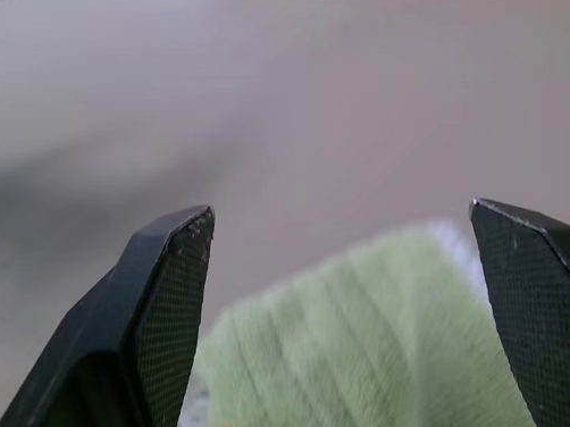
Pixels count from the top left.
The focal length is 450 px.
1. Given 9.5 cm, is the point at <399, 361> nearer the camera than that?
no
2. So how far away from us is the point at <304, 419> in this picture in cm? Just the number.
15.6
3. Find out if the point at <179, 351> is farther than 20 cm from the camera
no
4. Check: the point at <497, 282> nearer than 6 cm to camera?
no
